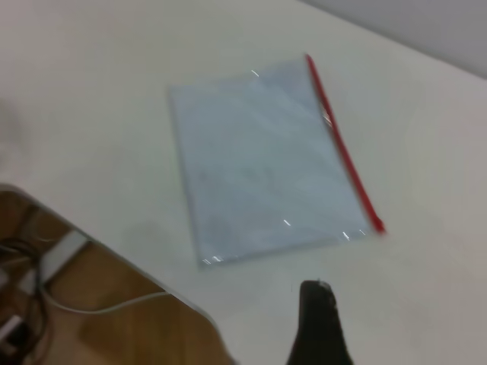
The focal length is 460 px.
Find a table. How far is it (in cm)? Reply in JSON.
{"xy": [92, 91], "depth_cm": 70.4}
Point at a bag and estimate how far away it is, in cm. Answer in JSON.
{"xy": [259, 160], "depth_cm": 64.1}
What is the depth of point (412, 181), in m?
0.63
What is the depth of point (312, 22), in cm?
80.5
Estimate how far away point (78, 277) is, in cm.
133.8
